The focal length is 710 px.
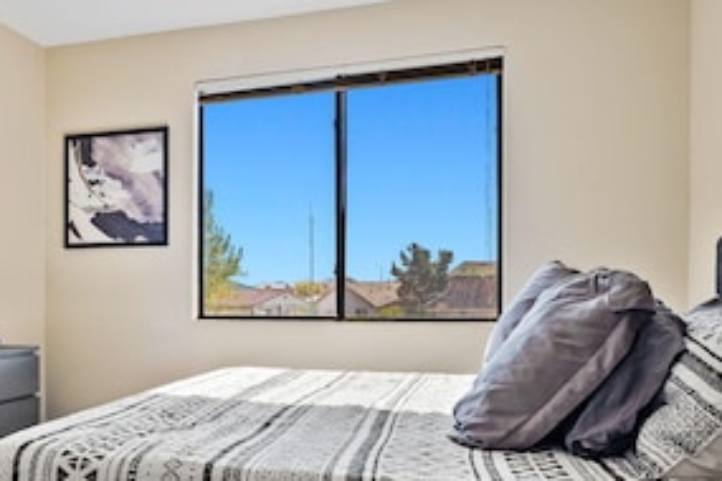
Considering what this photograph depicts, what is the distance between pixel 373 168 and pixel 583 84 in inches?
45.4

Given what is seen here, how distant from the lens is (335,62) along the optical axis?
4287mm

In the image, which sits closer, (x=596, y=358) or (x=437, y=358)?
(x=596, y=358)

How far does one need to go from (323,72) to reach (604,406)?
9.91 ft

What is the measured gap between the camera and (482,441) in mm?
1748

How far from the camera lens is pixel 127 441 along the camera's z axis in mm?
1595

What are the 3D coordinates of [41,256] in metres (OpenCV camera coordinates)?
(-2.17, 0.11, 4.45)

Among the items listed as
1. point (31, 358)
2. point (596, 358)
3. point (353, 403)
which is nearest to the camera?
point (596, 358)

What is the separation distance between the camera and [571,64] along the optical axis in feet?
13.4

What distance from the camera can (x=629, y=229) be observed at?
3.98 m

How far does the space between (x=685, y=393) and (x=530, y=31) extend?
9.39 ft

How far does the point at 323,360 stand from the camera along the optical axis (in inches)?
165

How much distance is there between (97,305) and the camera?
4401 millimetres

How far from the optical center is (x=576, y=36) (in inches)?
161

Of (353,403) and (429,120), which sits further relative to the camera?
(429,120)

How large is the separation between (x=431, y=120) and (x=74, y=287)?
2.49 m

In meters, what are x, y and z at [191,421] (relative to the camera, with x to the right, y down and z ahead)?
(-0.48, 0.51, 1.90)

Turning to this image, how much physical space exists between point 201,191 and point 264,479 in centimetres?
322

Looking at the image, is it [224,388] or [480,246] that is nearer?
[224,388]

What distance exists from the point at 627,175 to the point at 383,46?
1.46 meters

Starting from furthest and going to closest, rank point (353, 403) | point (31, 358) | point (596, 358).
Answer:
point (31, 358) → point (353, 403) → point (596, 358)

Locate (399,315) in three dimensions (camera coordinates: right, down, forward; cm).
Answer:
(18, 44, 419)

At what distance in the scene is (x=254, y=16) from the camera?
14.2ft
